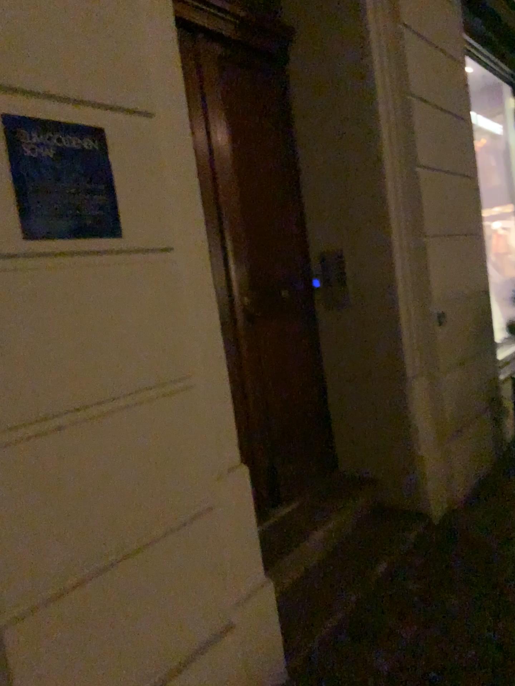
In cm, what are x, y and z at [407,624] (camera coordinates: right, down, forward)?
(57, 108, 215)

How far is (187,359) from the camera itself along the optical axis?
175 centimetres

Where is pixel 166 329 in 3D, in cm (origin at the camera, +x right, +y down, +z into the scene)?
(-26, -2, 166)

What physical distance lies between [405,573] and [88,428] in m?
1.74

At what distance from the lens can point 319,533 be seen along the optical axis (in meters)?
2.73

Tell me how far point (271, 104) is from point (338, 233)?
82cm

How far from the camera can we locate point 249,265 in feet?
9.77

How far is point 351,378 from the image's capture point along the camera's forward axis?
10.7ft

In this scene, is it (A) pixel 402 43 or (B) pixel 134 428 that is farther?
(A) pixel 402 43

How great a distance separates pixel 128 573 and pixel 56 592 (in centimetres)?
21

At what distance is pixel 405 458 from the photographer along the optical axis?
10.3 feet

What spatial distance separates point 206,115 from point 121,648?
2.26 meters

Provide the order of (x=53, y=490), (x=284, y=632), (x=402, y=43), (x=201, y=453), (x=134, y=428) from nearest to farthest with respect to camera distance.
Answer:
(x=53, y=490)
(x=134, y=428)
(x=201, y=453)
(x=284, y=632)
(x=402, y=43)

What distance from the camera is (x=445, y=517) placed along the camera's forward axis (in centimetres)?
311

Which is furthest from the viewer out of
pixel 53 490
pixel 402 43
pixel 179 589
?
pixel 402 43

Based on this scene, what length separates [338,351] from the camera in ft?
10.8

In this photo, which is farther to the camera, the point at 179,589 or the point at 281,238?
the point at 281,238

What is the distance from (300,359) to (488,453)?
1533 mm

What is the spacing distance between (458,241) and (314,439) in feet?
5.21

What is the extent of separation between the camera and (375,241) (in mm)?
3076

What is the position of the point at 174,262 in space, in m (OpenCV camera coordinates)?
(-0.24, -0.22, 1.72)

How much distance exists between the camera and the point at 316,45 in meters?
3.08

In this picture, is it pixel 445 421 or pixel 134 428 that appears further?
pixel 445 421
